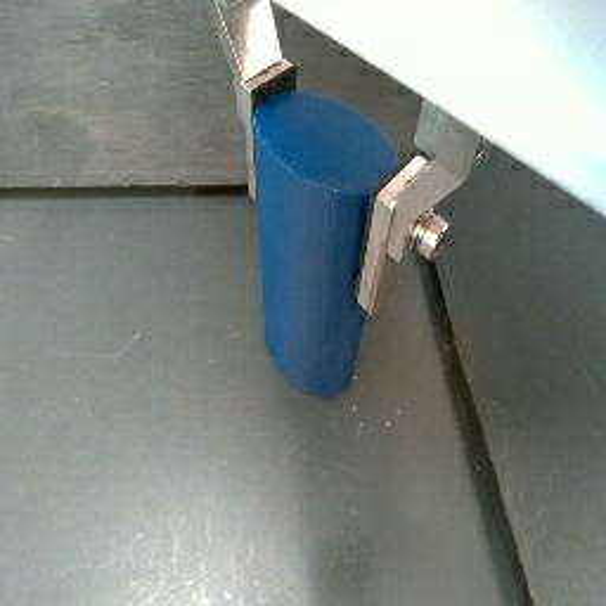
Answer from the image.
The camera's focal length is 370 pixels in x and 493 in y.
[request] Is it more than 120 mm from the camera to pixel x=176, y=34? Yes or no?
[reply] yes
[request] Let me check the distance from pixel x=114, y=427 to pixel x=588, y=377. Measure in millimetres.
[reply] approx 211 mm
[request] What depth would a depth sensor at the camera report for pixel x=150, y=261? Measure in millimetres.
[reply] It's about 232 mm away.
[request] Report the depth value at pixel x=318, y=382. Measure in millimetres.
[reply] Maybe 183 mm.
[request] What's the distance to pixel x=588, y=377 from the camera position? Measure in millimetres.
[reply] Roughly 148 mm.
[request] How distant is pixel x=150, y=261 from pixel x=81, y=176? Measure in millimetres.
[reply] Roughly 74 mm in a straight line.
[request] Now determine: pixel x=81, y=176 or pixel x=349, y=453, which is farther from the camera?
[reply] Pixel x=81, y=176.
